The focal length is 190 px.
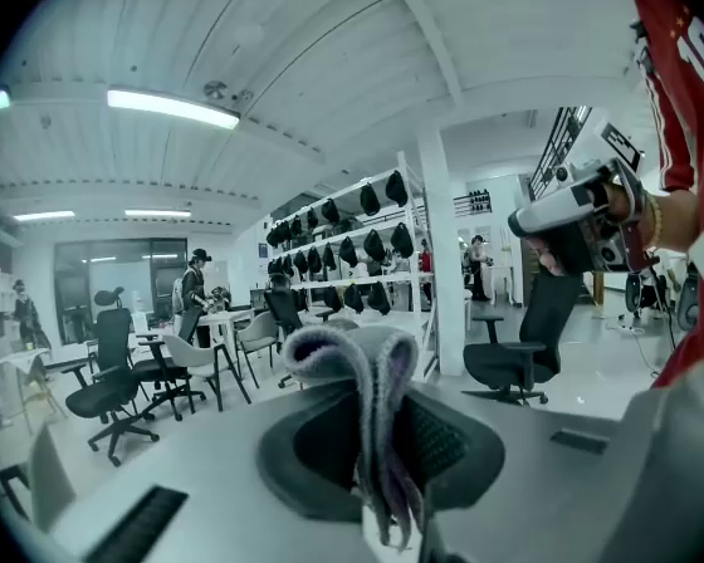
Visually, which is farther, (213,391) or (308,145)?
(308,145)

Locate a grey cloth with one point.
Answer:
[367,377]

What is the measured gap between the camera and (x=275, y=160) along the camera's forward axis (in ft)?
8.214

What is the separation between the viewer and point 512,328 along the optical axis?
1972mm

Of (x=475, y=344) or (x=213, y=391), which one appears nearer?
(x=475, y=344)

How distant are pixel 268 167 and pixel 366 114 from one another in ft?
5.610

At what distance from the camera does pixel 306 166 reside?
107.05 inches

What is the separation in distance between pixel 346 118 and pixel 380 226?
5.161 feet

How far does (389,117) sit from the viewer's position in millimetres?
1839

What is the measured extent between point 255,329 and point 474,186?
29.101ft

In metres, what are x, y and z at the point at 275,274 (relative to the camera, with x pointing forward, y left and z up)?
(1.733, 0.713, 0.067)

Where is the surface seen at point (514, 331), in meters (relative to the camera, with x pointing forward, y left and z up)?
(1.884, -2.084, -0.638)

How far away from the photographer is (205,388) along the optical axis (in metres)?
1.691

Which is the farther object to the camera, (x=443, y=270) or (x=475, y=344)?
(x=443, y=270)

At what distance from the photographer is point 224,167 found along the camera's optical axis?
2420 millimetres

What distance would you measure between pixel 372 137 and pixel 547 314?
2548 mm

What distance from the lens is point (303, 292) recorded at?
2.137 meters

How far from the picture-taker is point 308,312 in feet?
6.884
